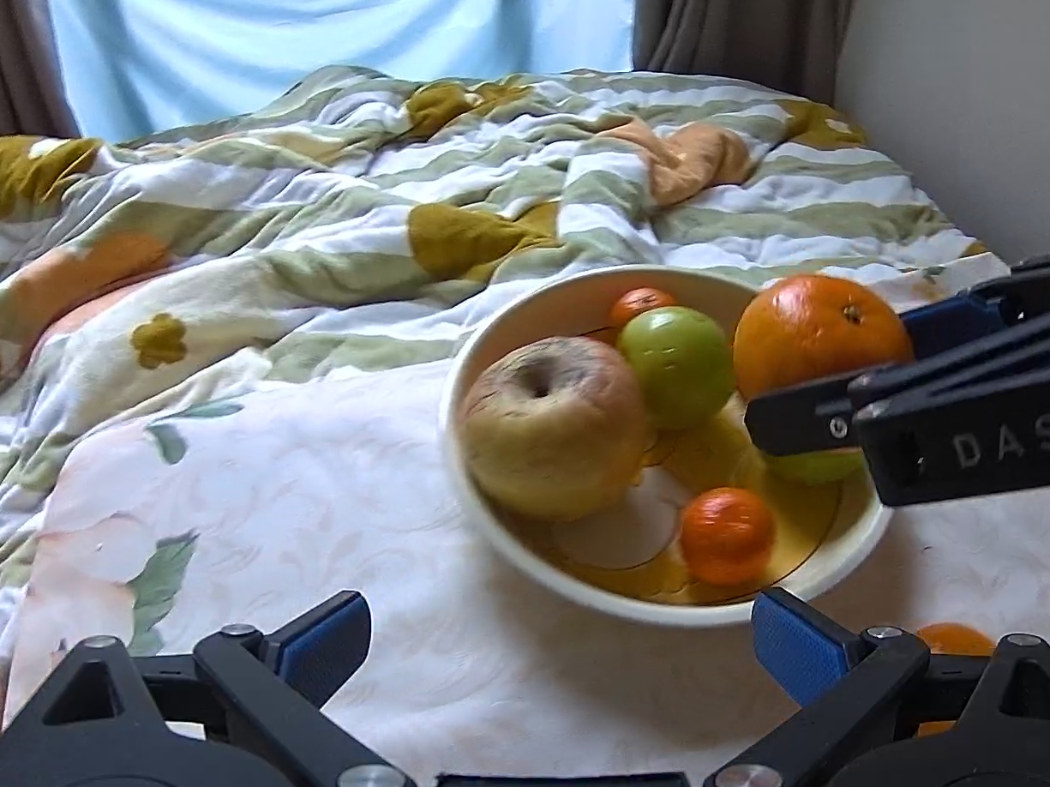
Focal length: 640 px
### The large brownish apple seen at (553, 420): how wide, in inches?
Best guess: 2.6 inches.

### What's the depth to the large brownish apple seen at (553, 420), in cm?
About 21.4 centimeters from the camera.

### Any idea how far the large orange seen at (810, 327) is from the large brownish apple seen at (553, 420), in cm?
Straight line: 8.9 centimeters.

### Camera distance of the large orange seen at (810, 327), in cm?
The depth is 16.8 centimeters.

